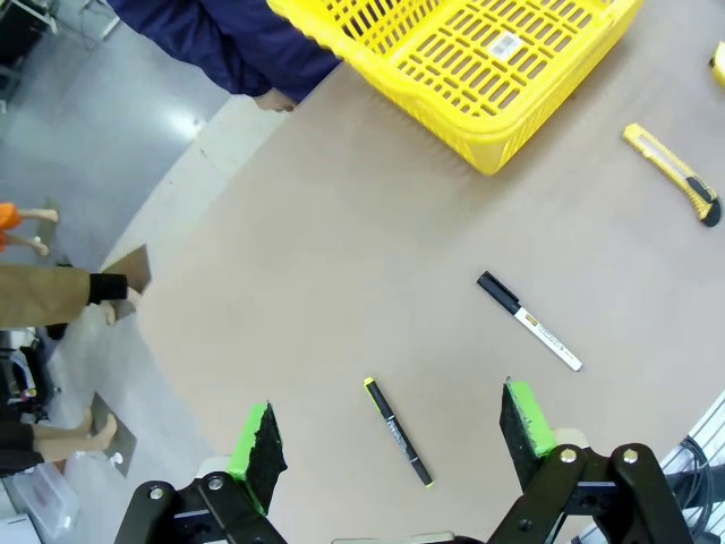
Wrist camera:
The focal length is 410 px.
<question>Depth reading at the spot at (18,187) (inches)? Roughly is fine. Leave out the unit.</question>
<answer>89</answer>
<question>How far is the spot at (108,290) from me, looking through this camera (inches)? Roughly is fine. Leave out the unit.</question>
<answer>61</answer>
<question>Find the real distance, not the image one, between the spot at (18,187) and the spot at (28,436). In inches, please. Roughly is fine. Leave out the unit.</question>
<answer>85</answer>
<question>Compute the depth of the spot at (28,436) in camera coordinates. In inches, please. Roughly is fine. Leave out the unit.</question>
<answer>45</answer>
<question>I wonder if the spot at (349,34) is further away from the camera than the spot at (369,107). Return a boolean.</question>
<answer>false</answer>
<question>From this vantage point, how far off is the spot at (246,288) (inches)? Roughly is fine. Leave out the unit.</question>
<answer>19</answer>
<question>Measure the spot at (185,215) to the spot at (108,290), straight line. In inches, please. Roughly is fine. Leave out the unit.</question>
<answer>19</answer>
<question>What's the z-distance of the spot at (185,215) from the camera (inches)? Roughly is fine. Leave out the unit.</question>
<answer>65</answer>
